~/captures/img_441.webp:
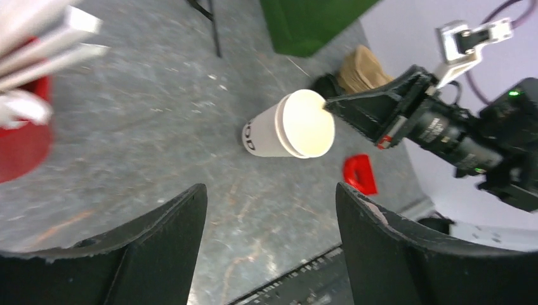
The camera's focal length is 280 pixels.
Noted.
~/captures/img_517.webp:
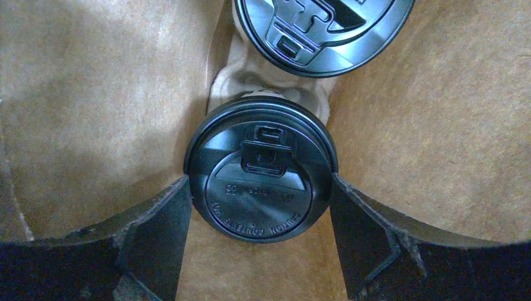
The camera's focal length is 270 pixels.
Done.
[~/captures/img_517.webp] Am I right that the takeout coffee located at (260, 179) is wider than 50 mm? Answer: yep
